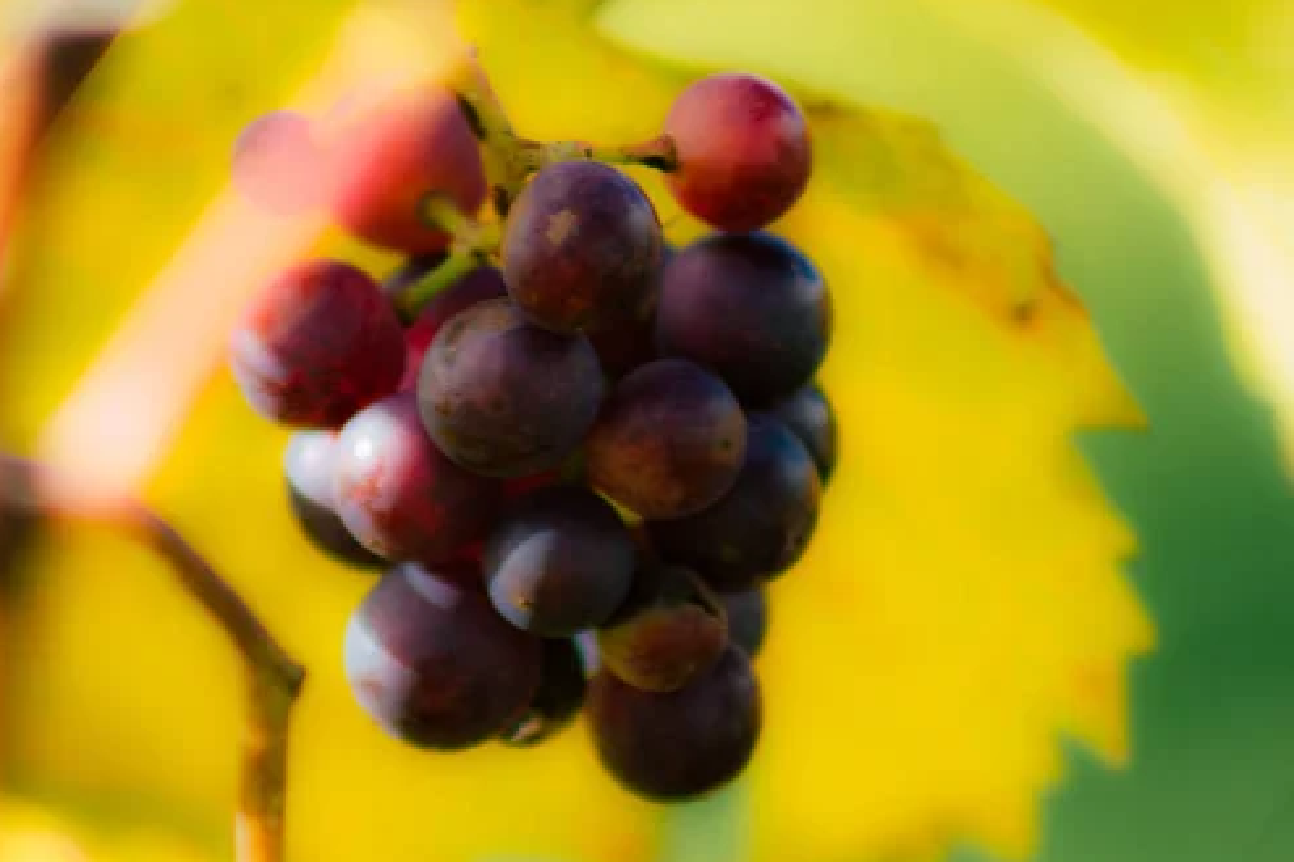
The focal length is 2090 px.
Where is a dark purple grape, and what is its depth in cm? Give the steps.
Position in the image: (438, 661)
Opposite edges: (357, 609), (522, 713)
Size in the image = sqrt((522 - 357)^2 + (713 - 609)^2) = 195 px
Actual size ≈ 2.0 cm
Distance = focal length * actual size / size in the image = 2090 * 2.0 / 195 = 21.4 cm
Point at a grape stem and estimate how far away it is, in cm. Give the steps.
Position in the image: (611, 155)
Opposite edges: (519, 150), (677, 153)
Size in the image = sqrt((677 - 519)^2 + (153 - 150)^2) = 158 px
Actual size ≈ 1.5 cm
Distance = focal length * actual size / size in the image = 2090 * 1.5 / 158 = 19.8 cm
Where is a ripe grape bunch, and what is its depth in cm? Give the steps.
Position in the image: (551, 420)
Opposite edges: (451, 95), (650, 797)
Size in the image = sqrt((650 - 451)^2 + (797 - 95)^2) = 730 px
Actual size ≈ 7.2 cm
Distance = focal length * actual size / size in the image = 2090 * 7.2 / 730 = 20.6 cm
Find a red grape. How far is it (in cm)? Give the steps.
Position in the image: (582, 250)
Opposite edges: (572, 161), (593, 331)
Size in the image = sqrt((593 - 572)^2 + (331 - 161)^2) = 171 px
Actual size ≈ 1.5 cm
Distance = focal length * actual size / size in the image = 2090 * 1.5 / 171 = 18.3 cm
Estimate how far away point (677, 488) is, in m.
0.197
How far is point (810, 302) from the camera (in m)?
0.209
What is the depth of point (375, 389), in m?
0.209
